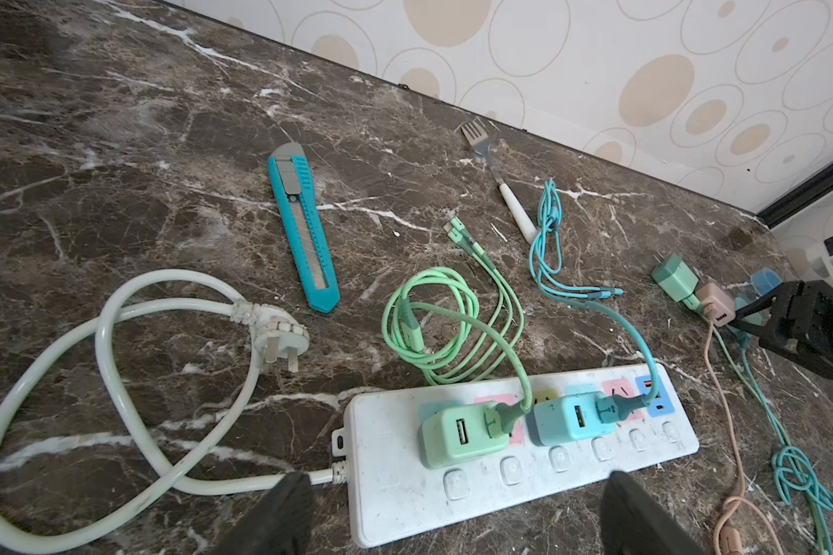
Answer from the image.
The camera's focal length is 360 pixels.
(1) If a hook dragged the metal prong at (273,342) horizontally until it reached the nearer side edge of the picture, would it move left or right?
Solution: left
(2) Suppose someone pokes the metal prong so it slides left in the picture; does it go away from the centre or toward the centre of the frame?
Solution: away from the centre
